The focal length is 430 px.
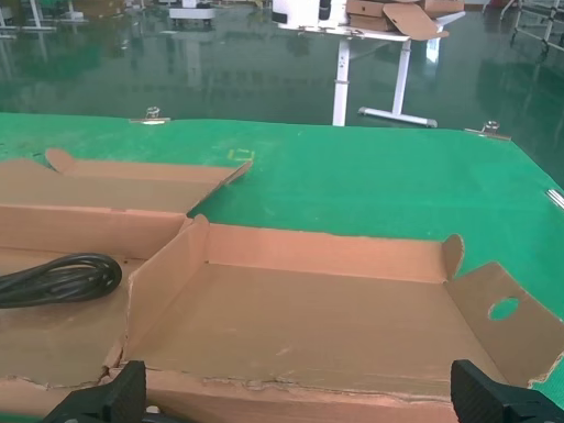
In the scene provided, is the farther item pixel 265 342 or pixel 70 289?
pixel 70 289

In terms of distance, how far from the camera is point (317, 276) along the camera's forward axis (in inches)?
15.96

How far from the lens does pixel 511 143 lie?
736mm

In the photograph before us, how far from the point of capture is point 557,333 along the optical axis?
26.1 cm

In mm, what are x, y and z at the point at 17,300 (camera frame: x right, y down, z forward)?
(-216, 73, 346)

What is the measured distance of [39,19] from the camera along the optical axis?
4.636 m

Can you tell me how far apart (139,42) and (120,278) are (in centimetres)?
461.2

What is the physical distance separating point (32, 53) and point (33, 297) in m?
4.507

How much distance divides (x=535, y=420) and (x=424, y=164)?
588 mm

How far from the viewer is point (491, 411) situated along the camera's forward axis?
118mm

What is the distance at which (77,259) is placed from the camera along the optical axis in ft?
1.219

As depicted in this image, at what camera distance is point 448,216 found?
52.0 cm

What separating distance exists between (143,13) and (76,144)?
5821 millimetres

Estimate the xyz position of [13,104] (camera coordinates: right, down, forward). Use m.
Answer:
(-1.821, -0.724, 2.846)

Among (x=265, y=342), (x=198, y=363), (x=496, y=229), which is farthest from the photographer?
(x=496, y=229)

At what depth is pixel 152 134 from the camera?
725 millimetres

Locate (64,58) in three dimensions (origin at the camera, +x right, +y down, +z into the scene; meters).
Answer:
(-1.981, -1.391, 3.819)

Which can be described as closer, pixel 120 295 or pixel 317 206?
pixel 120 295

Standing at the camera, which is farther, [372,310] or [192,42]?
[192,42]

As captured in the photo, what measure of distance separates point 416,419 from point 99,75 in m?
3.768

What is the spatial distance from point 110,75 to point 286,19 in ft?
7.105

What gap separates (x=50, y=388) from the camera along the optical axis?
0.834 feet

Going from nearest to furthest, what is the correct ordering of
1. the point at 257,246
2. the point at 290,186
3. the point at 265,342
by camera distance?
the point at 265,342 < the point at 257,246 < the point at 290,186
